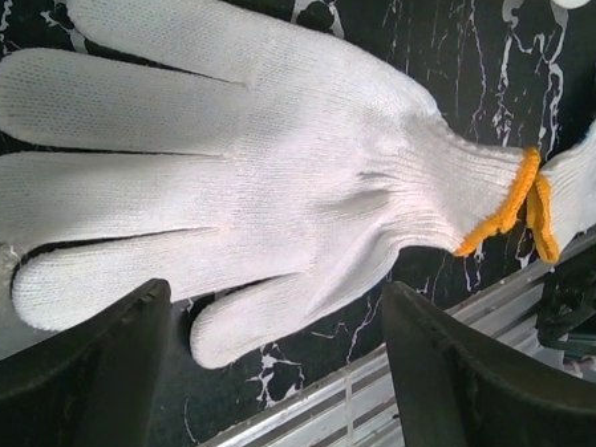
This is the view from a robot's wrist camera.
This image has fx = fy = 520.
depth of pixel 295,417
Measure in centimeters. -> 27.7
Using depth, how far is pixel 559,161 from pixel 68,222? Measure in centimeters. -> 30.3
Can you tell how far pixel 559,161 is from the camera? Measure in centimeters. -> 34.1
